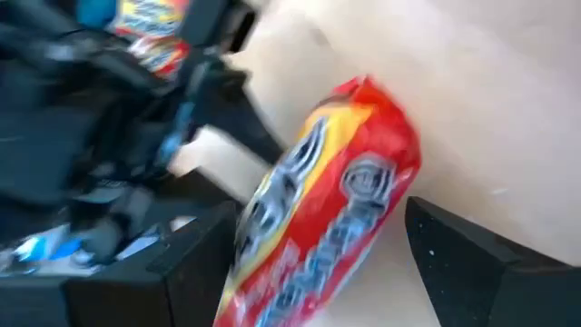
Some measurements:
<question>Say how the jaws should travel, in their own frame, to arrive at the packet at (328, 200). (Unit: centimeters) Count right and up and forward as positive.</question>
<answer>+0.1, +1.4, -1.5</answer>
